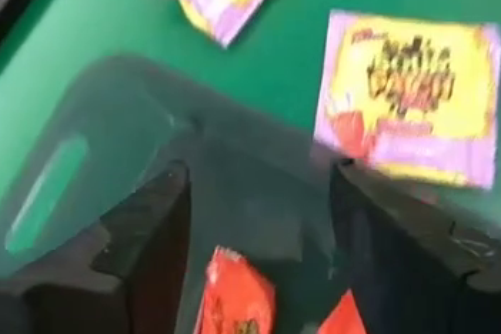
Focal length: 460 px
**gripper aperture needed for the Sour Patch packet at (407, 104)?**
~8.1 cm

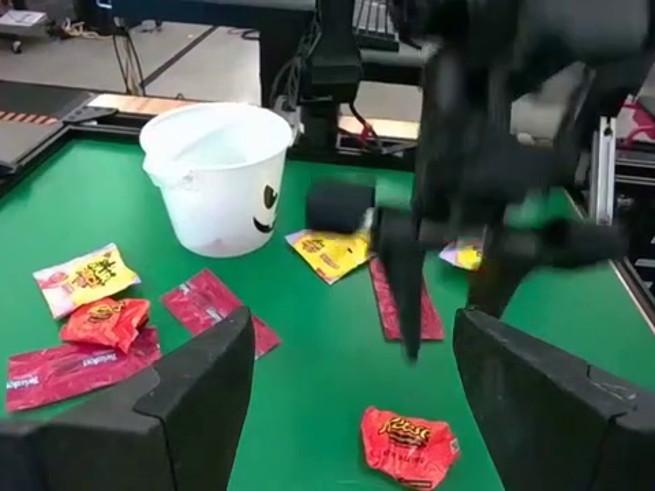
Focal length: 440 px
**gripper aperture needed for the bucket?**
~11.8 cm

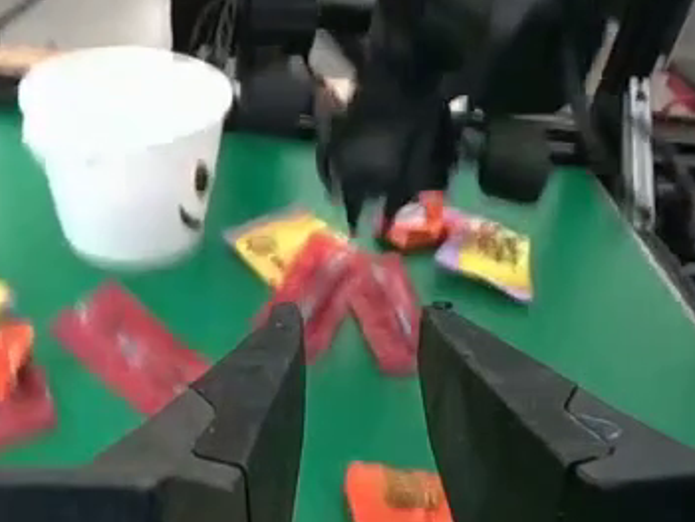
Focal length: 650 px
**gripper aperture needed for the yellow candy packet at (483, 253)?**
~6.6 cm

